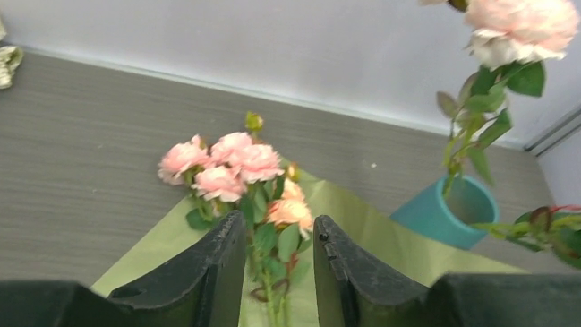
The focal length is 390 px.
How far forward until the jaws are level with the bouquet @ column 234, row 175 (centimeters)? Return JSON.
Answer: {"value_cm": 25.3}
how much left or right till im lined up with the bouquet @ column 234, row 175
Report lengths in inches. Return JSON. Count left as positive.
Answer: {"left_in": 2.4}
